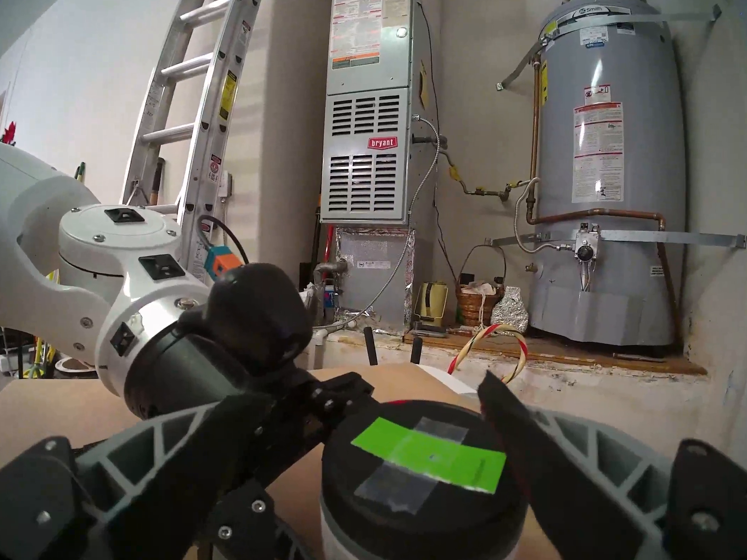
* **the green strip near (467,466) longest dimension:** 0.050 m
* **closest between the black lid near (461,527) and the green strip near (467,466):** the black lid
